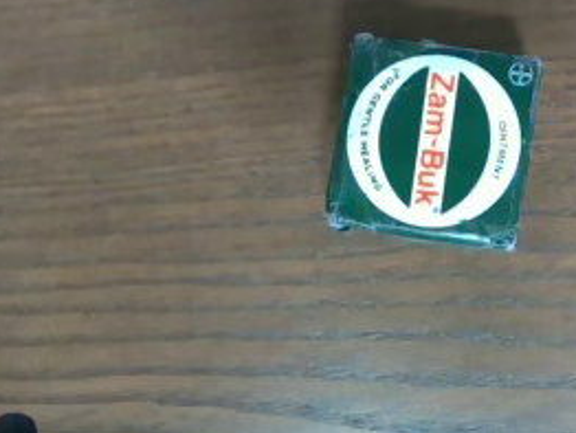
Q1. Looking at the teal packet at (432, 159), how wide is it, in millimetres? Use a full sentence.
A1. The real-world width of the teal packet at (432, 159) is close to 61 millimetres.

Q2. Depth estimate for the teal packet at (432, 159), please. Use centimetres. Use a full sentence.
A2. The estimated depth of the teal packet at (432, 159) from the camera is 23.0 centimetres.

